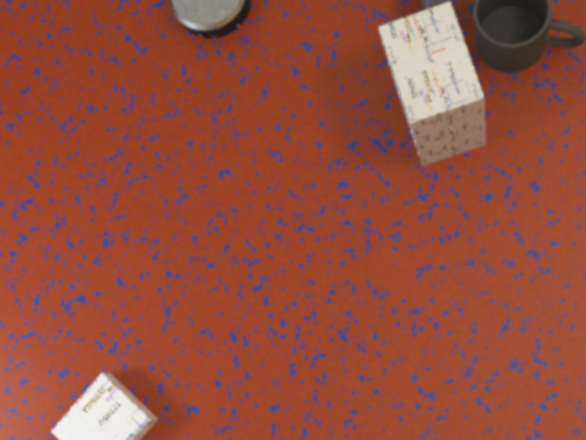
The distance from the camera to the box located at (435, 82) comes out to 96.7 centimetres.
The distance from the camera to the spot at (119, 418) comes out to 110.8 centimetres.
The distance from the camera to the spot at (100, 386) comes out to 111.8 centimetres.
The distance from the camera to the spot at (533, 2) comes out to 110.2 centimetres.
